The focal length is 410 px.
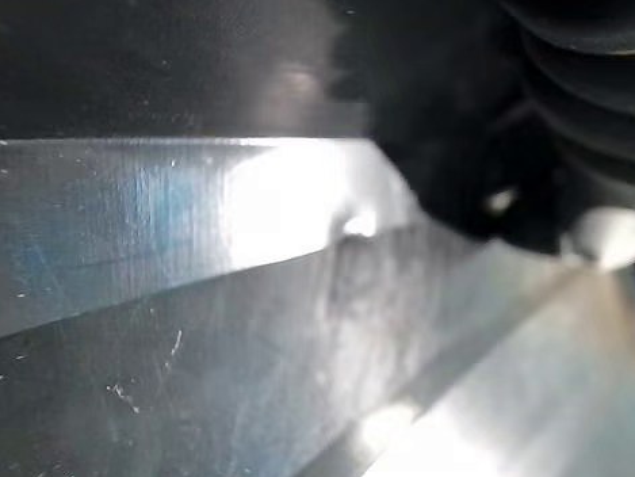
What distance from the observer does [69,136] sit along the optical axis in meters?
0.07

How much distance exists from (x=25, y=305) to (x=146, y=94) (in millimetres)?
34

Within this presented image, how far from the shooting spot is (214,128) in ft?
0.25

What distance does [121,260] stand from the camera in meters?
0.07

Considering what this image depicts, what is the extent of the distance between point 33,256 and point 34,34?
2.8 centimetres

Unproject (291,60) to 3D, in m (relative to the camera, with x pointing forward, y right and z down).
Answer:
(0.067, -0.004, -0.028)

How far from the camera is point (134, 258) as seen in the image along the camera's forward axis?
6.9 cm

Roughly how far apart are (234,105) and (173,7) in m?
0.02

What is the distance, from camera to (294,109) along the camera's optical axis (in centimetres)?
7.9

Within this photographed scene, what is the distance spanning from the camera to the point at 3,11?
4.7cm

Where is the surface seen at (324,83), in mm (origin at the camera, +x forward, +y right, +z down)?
(75, 1, -27)

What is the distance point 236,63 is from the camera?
64mm

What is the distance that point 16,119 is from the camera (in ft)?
0.20

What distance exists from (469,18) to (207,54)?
0.142 ft

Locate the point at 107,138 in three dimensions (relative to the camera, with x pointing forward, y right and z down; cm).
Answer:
(6.9, -3.4, -1.6)

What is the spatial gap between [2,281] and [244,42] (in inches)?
1.83

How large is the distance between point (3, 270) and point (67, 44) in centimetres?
3.0

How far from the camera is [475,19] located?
0.234 feet
